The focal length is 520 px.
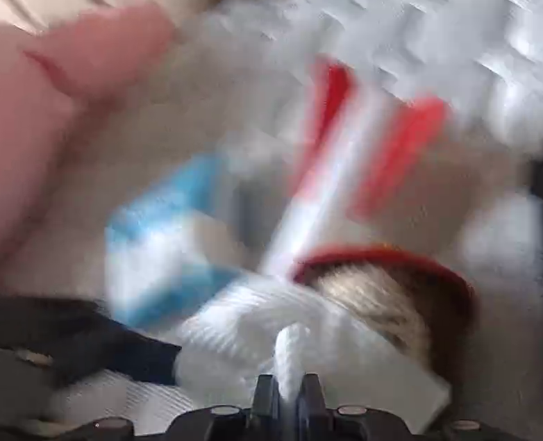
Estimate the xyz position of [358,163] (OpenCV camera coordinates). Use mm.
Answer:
(39, -26, 231)

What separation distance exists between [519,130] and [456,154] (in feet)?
0.120

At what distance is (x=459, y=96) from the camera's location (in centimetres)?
27.9

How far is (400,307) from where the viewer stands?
0.584 feet

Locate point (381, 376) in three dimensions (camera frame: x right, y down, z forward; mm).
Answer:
(33, 47, 149)

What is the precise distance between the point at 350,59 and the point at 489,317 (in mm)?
215

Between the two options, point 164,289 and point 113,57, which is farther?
point 113,57

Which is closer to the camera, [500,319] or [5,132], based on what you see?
[500,319]

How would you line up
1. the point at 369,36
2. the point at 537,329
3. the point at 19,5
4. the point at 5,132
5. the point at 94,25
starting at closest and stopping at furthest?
the point at 537,329
the point at 369,36
the point at 5,132
the point at 94,25
the point at 19,5

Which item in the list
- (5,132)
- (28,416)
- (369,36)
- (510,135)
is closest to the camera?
(28,416)

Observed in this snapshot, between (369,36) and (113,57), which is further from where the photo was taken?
(113,57)

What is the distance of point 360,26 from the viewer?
1.196 ft

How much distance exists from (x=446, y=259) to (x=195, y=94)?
0.280m

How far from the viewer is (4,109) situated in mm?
397

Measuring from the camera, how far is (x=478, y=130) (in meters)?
0.258

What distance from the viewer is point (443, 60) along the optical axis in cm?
30.1

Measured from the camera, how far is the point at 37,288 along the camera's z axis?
40.6 centimetres

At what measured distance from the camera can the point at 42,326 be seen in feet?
0.606

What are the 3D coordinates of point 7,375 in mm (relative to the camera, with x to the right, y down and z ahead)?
(-87, 48, 147)

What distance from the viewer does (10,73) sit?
398mm

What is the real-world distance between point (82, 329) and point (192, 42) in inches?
14.82

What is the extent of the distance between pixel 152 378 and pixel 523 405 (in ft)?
0.488

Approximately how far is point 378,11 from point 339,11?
3.9 centimetres
